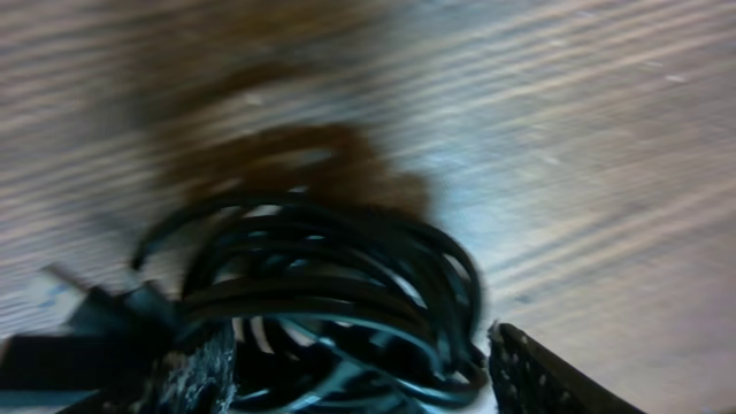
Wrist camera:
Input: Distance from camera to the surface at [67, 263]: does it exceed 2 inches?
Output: yes
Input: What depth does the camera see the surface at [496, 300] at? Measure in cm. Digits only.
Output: 16.3
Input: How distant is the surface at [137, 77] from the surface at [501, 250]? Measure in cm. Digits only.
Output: 13.6
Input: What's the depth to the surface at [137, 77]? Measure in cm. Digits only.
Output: 10.2
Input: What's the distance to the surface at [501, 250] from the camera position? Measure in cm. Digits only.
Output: 14.8
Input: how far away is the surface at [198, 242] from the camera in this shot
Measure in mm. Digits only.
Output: 133
